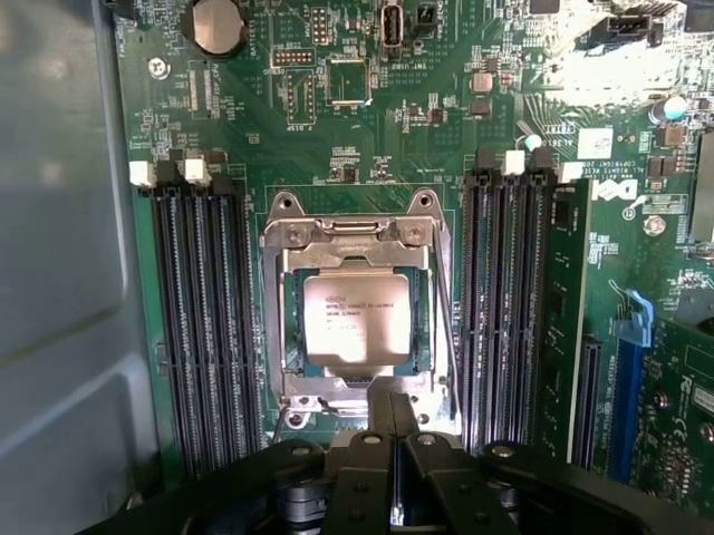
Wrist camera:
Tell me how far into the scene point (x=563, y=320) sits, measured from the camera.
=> 16.1 cm.
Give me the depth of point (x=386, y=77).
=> 16.8 cm.
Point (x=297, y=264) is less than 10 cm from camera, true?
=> No.
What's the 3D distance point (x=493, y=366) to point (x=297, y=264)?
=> 9.3 cm.
